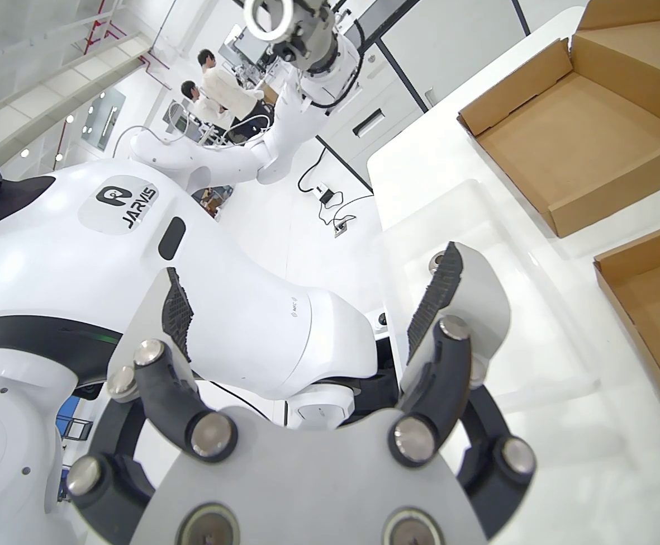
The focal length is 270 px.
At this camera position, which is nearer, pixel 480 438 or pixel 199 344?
pixel 480 438

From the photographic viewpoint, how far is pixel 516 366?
1.143 feet

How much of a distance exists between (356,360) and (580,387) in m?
0.328

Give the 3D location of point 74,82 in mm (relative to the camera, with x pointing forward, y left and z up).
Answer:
(3754, 4201, 3098)

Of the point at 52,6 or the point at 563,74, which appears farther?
the point at 52,6

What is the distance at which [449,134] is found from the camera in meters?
0.614

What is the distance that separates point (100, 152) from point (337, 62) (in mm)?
6642

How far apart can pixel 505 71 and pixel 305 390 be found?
2.669ft

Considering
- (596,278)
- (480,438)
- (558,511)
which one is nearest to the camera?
(480,438)

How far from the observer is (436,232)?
0.483 metres

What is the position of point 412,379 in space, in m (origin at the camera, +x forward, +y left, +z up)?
(0.080, -0.023, -0.031)

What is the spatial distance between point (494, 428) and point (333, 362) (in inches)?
16.81

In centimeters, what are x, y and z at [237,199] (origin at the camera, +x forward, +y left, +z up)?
(424.4, 154.2, 117.7)

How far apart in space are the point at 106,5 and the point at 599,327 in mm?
7117

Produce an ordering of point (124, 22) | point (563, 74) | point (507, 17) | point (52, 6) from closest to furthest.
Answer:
point (563, 74), point (507, 17), point (52, 6), point (124, 22)

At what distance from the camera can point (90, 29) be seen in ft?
12.737

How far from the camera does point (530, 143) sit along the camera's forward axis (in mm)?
458

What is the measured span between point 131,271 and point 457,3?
1026mm

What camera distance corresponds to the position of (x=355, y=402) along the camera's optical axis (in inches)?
22.54

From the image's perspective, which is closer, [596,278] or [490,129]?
[596,278]

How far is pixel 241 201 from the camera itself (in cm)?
402.4

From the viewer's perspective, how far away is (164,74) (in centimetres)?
480.8

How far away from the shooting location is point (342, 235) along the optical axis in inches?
71.15
